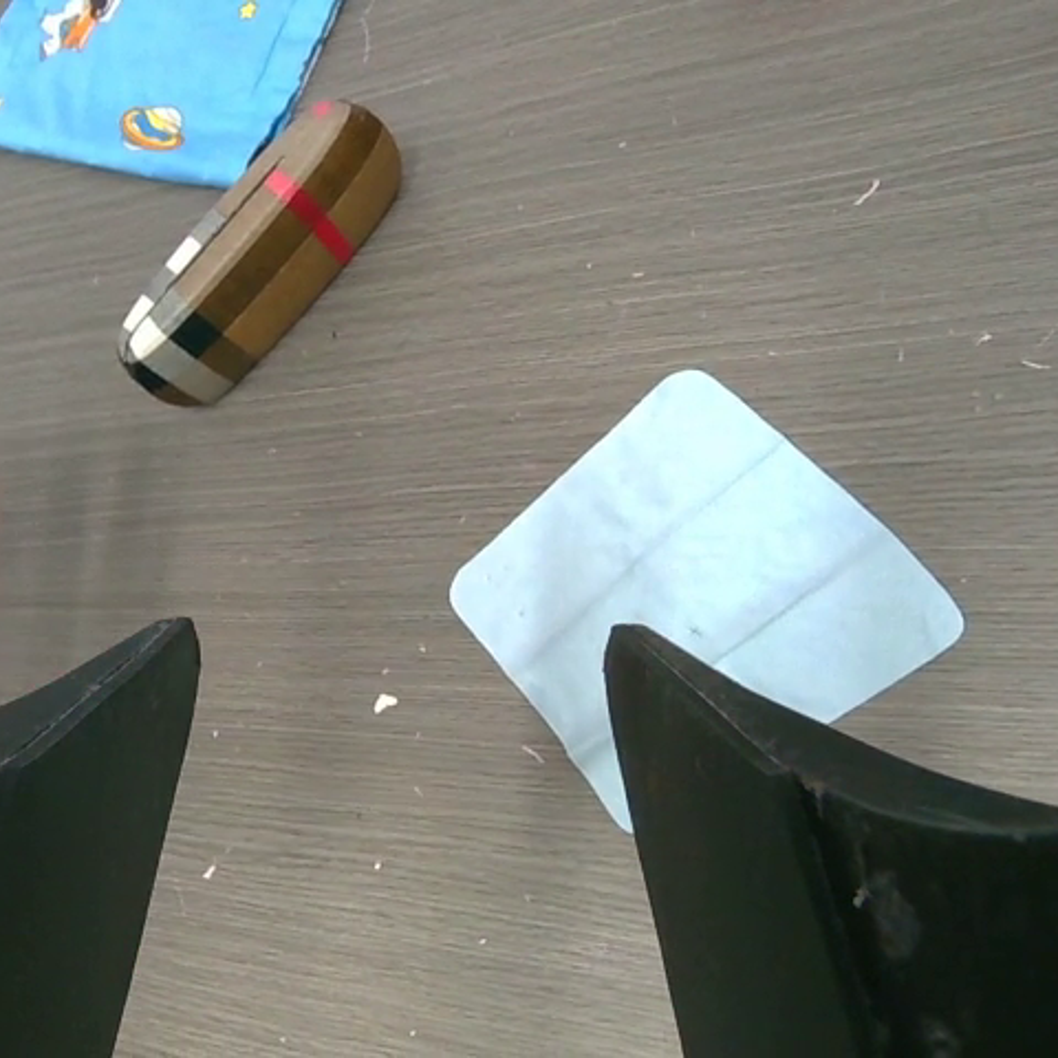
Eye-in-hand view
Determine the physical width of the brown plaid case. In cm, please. 6.1
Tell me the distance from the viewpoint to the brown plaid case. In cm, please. 37.0
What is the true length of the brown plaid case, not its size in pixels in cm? 15.5
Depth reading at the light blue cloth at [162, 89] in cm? 49.0
